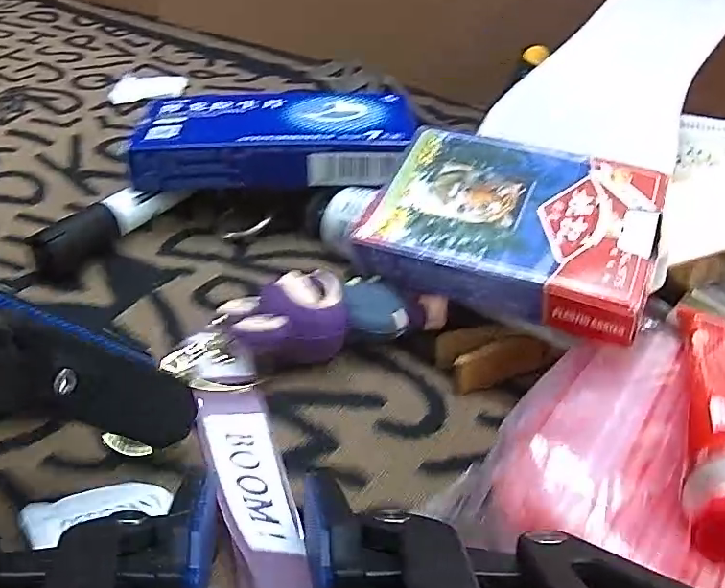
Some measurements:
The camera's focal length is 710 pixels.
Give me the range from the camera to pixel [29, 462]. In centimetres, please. Estimated at 16.6 cm.
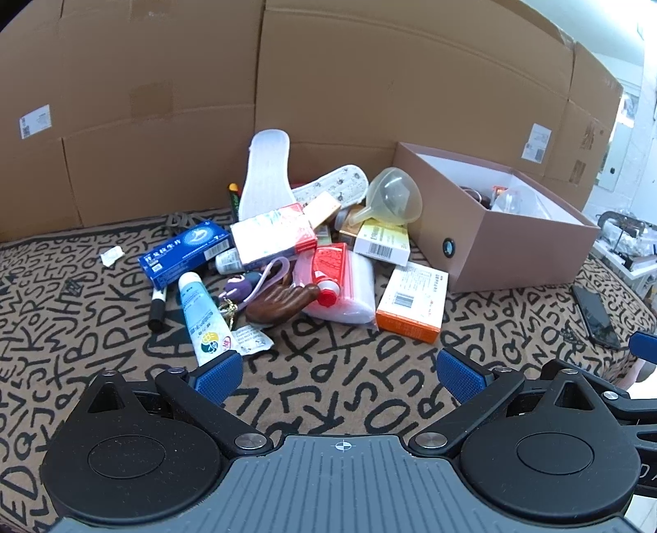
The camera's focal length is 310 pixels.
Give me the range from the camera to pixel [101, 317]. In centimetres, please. Estimated at 26.9 cm.
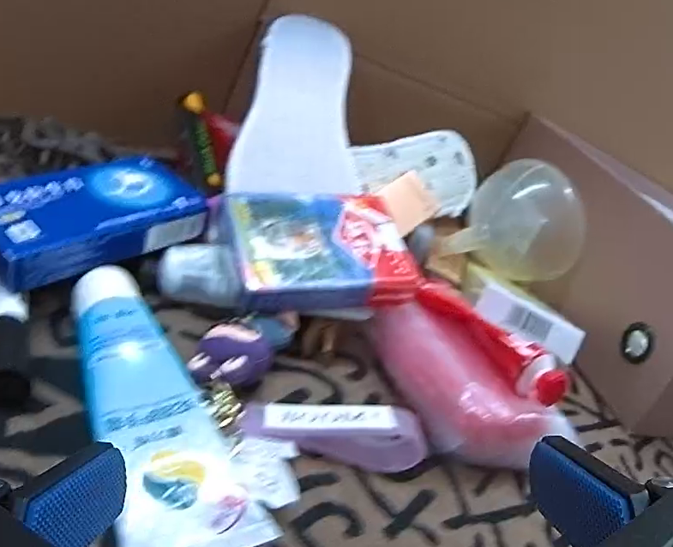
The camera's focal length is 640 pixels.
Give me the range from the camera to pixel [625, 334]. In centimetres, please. Estimated at 38.2 cm.
